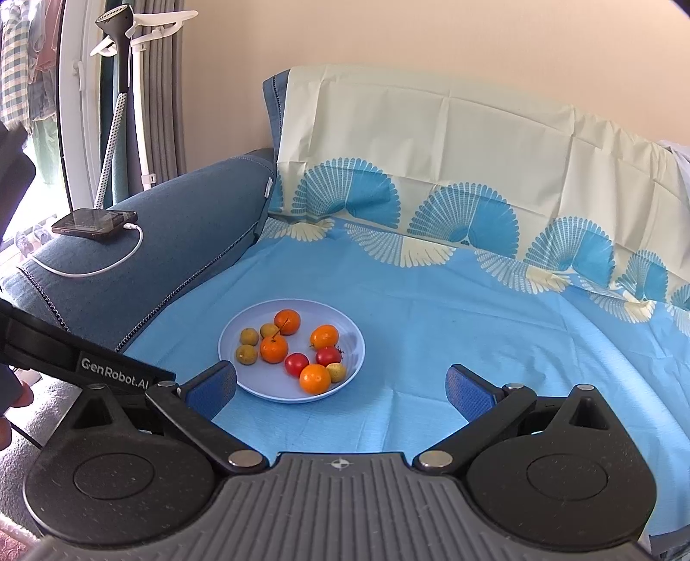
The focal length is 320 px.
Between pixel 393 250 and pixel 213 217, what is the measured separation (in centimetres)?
37.5

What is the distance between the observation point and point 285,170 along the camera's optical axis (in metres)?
0.726

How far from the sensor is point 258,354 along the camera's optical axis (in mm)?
418

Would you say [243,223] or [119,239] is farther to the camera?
[243,223]

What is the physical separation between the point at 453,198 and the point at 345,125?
0.974 ft

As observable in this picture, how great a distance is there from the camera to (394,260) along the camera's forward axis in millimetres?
662

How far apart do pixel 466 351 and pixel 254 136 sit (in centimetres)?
87.7

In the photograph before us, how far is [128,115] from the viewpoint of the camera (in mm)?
657

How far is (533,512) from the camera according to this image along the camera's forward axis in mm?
37

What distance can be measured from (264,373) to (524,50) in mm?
911

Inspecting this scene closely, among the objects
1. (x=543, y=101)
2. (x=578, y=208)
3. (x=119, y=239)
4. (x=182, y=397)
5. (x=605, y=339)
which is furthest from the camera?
(x=578, y=208)

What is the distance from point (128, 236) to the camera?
0.375 metres

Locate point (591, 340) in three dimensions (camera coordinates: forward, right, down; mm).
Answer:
(465, 464, 94)

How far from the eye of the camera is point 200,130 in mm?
945

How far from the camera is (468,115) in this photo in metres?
0.607

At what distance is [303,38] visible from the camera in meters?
0.706

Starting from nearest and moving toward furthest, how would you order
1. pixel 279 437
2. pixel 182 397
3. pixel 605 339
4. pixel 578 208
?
pixel 182 397
pixel 279 437
pixel 605 339
pixel 578 208

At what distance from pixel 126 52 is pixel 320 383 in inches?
35.70

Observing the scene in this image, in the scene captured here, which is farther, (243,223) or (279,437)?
(243,223)

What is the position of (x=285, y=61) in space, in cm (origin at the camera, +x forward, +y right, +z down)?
(75.9, -16.5, -66.1)

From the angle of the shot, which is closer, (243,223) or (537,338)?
(537,338)

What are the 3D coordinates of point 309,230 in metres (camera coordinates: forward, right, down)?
(0.741, -0.075, -0.137)

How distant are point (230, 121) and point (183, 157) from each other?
238 mm
